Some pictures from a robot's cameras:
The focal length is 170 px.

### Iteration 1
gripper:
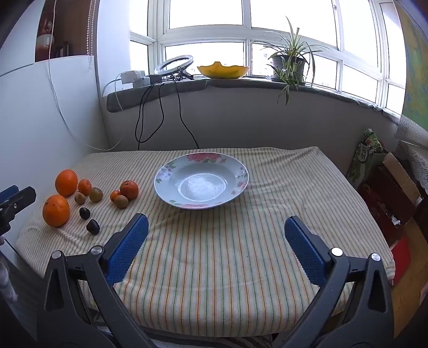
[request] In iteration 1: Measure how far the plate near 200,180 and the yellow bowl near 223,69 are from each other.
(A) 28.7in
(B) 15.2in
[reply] (B)

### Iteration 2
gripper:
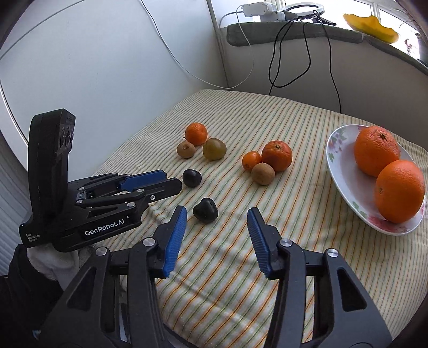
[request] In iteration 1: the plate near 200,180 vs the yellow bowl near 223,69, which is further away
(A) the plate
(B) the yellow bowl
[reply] (B)
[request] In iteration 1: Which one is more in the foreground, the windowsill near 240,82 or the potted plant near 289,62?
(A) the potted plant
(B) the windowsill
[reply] (A)
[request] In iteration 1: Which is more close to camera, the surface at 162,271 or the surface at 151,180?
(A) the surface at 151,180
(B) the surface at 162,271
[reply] (B)
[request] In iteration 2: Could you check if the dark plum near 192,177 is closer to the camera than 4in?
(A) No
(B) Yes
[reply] (A)
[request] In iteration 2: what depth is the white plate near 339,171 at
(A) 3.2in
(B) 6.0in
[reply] (B)
